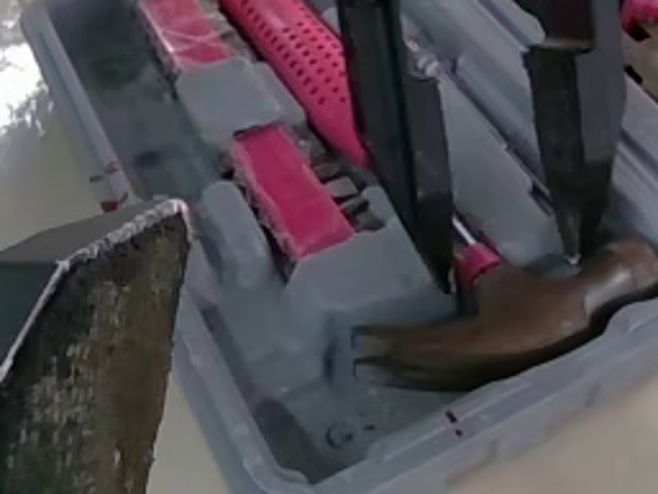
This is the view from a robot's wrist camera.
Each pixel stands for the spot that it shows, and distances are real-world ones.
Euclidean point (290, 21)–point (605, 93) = 4.6 inches.
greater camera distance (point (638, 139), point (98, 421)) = Point (638, 139).
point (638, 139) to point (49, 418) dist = 8.3 inches.
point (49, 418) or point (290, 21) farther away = Point (290, 21).
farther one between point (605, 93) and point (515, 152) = Point (515, 152).
